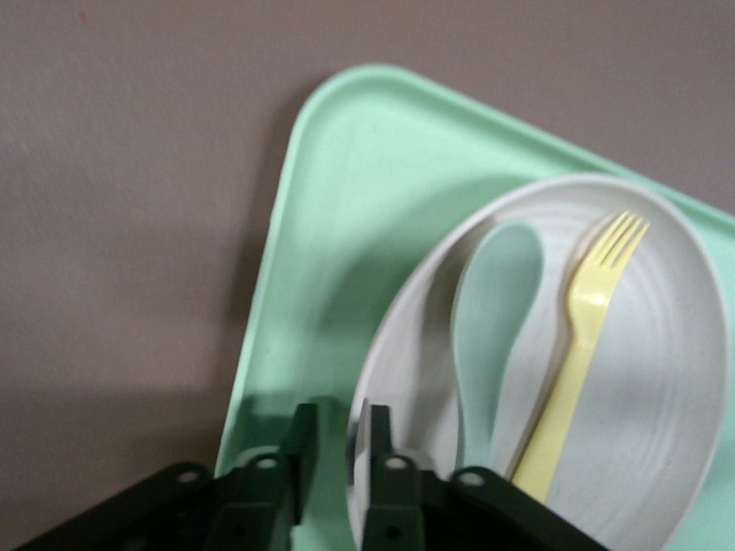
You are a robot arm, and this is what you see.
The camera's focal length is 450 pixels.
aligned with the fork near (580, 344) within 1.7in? no
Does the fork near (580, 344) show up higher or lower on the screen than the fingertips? higher
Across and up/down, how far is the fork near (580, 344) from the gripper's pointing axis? right by 4.0in and up by 1.2in
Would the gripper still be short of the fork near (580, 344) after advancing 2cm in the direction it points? yes
